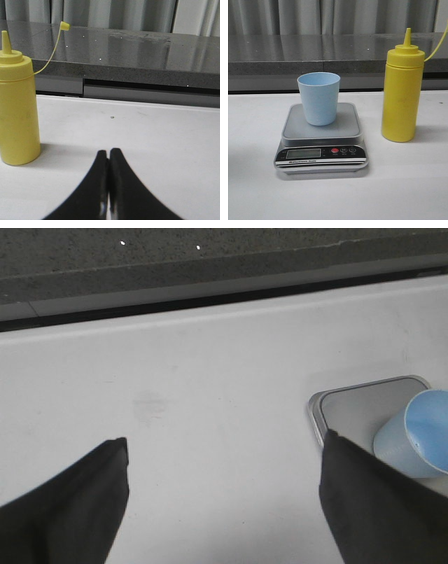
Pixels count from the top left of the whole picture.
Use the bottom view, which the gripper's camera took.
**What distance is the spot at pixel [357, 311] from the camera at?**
It's roughly 49.4cm from the lens.

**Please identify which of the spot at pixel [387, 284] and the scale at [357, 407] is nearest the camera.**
The scale at [357, 407], by the look of it.

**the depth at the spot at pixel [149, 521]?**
Maybe 35.9cm.

